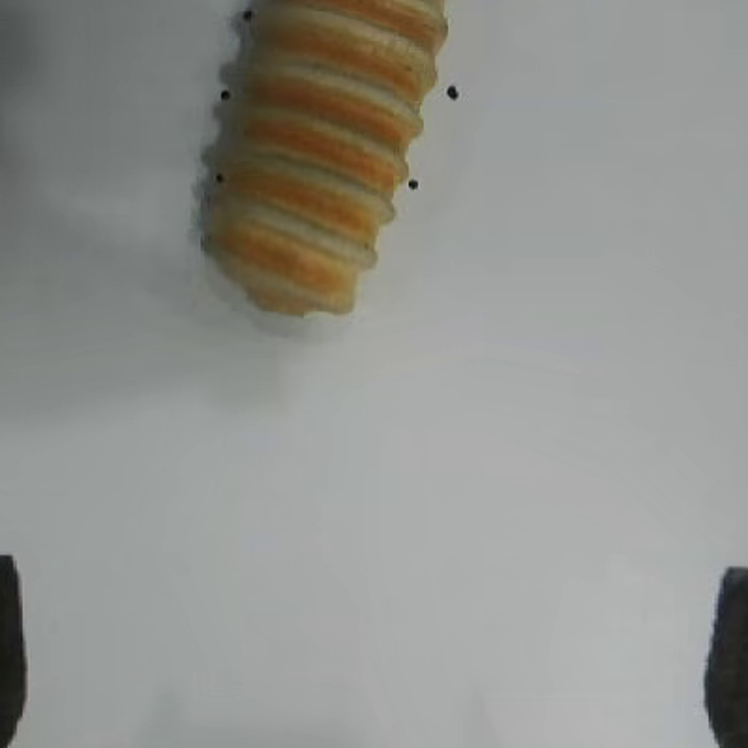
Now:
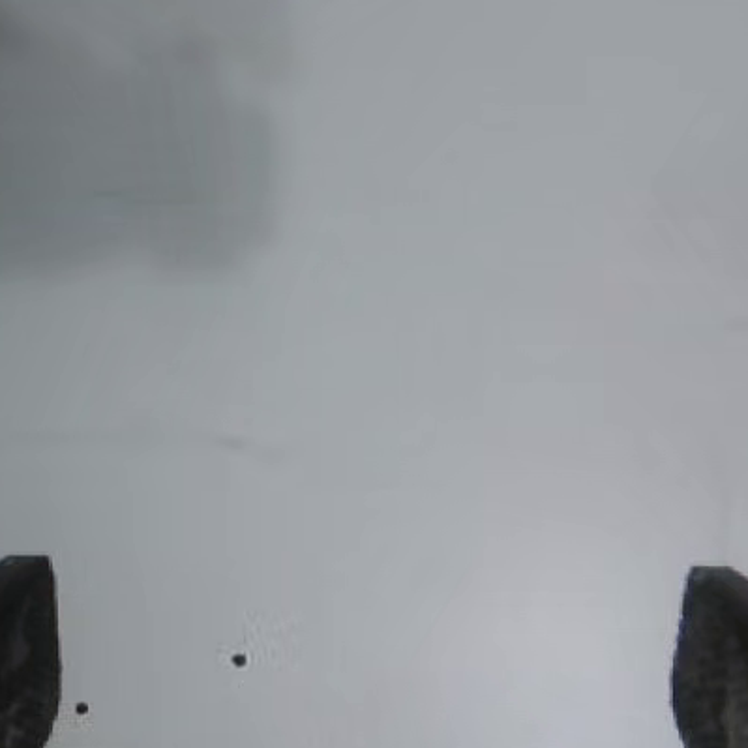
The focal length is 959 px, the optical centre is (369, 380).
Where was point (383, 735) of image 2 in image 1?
[456, 238]
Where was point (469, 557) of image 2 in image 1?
[555, 59]
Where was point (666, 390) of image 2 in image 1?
out of view
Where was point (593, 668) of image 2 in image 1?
[678, 178]
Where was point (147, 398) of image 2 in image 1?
out of view
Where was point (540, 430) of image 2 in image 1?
out of view
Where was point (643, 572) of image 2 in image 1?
[736, 82]
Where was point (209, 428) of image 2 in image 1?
out of view
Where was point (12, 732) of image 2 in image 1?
on the gripper
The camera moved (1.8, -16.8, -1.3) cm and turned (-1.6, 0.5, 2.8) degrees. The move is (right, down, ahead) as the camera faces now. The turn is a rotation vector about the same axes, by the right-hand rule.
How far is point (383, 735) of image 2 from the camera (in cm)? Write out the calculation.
Match in image 1: (456, 238)
Lens distortion: small
Corrected for the turn = (456, 238) rotated by (1.6, -0.5, -2.8) degrees = (440, 207)
Disparity in y = 207 - 735 = -528 px
Pixels from centre = 207 - 380 = -173 px
Depth = (focal length * move down - pixels from centre * move ahead) / disparity = (959 * (-16.8) - (-173) * (-1.3)) / (-528) = (-16111.2 - 224.9) / (-528) = -16336.1 / (-528) = 30.9 cm
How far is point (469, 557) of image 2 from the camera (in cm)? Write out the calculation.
Match in image 1: (555, 59)
Lens distortion: small
Corrected for the turn = (555, 59) rotated by (1.6, -0.5, -2.8) degrees = (531, 21)
Disparity in y = 21 - 557 = -536 px
Pixels from centre = 21 - 380 = -359 px
Depth = (focal length * move down - pixels from centre * move ahead) / disparity = (959 * (-16.8) - (-359) * (-1.3)) / (-536) = (-16111.2 - 466.7) / (-536) = -16577.9 / (-536) = 30.9 cm
